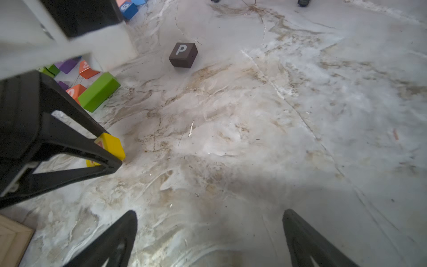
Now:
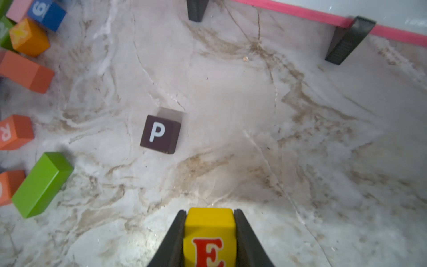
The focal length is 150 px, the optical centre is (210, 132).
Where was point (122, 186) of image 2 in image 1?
[150, 91]
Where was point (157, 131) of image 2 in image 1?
[181, 49]
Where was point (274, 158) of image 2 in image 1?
[262, 62]
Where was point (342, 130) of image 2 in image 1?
[312, 40]
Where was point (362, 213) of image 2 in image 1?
[331, 86]
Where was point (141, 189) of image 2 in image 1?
[163, 91]
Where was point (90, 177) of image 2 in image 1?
[130, 88]
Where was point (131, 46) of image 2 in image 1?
[173, 19]
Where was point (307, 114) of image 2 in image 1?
[286, 35]
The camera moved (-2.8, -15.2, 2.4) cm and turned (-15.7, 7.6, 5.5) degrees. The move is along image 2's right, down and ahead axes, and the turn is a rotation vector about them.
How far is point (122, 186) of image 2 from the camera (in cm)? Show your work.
In image 1: (150, 91)
Lens distortion: small
Without the rotation = (150, 91) rotated by (15.7, -7.6, -5.5) degrees = (109, 45)
Shift in y = 45 − 186 = -141 px
Pixels from centre = 45 − 132 = -87 px
Depth = (focal length × move down − pixels from centre × move ahead) / shift = (150 × (-15.2) − (-87) × 2.4) / (-141) = (-2280 − (-208.8)) / (-141) = -2071.2 / (-141) = 14.7 cm
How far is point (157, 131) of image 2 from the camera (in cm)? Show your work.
In image 1: (181, 49)
Lens distortion: small, but non-square pixels can throw off triangulation
Estimated depth ≈ 13.9 cm
